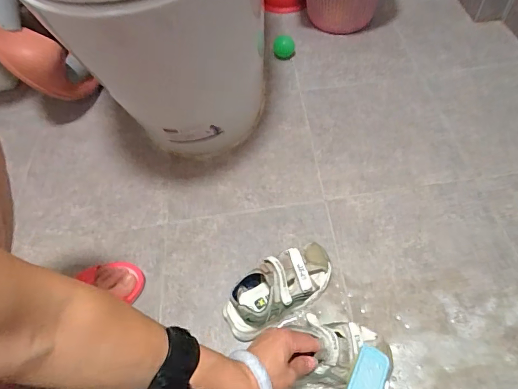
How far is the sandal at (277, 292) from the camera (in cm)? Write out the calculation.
Edges: (225, 321), (329, 257)
Physical size ≈ 19.0 cm
Size in the image = √((329 - 225)² + (321 - 257)²) = 122 px
Focal length ≈ 360 px
Distance = focal length × physical size / size in the image = 360 × 19.0 / 122 = 56.1 cm
